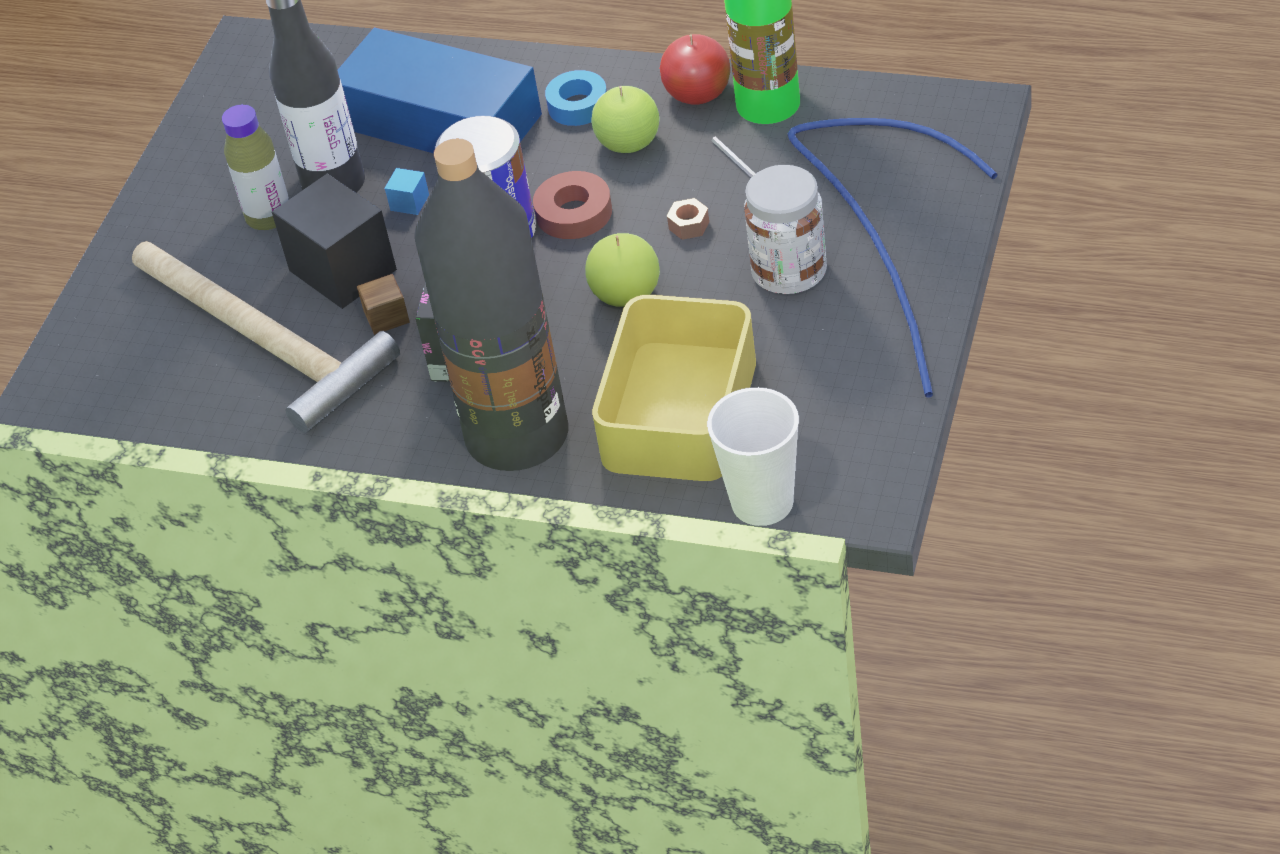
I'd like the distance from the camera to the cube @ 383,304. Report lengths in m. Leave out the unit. 2.2
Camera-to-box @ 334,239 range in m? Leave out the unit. 2.2
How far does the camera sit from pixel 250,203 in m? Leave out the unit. 2.3
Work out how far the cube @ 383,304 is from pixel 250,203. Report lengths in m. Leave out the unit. 0.2
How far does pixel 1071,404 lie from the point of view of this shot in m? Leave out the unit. 3.1
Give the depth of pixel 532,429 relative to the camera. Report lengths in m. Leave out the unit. 2.0
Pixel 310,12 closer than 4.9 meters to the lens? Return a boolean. True
